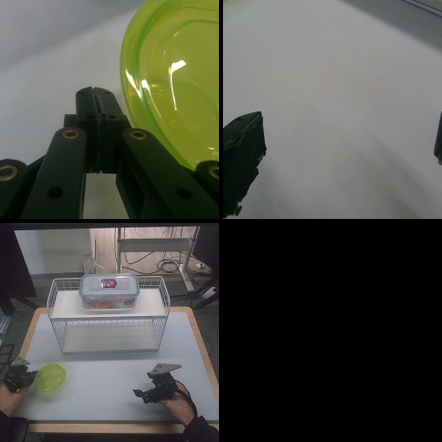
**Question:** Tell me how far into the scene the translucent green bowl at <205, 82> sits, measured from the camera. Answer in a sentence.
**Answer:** The distance between the camera and the translucent green bowl at <205, 82> comes out to 155 mm.

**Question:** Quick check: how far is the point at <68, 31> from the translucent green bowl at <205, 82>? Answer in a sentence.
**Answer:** The distance of the point at <68, 31> from the translucent green bowl at <205, 82> is about 108 mm.

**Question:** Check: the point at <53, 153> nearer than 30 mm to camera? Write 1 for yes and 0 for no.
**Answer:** 0

